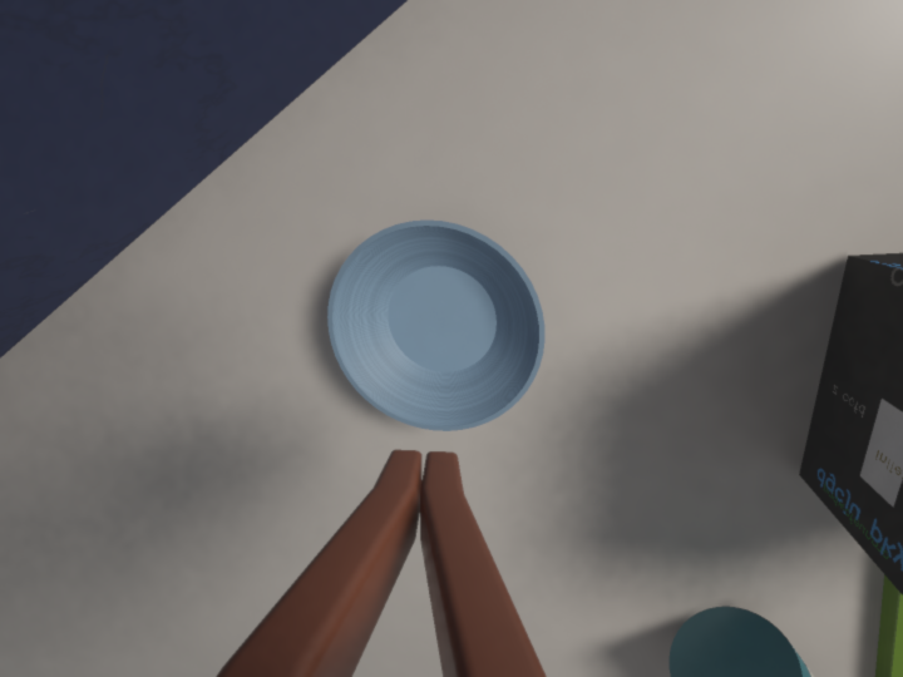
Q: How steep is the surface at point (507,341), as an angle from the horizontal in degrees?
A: 41°
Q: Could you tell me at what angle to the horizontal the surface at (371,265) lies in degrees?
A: 44°
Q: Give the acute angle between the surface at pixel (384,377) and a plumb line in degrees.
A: 47°
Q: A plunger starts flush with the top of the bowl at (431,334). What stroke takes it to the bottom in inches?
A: 0.9in
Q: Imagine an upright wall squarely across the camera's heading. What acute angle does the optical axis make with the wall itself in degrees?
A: 23°
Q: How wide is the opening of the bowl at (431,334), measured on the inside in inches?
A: 4.1in
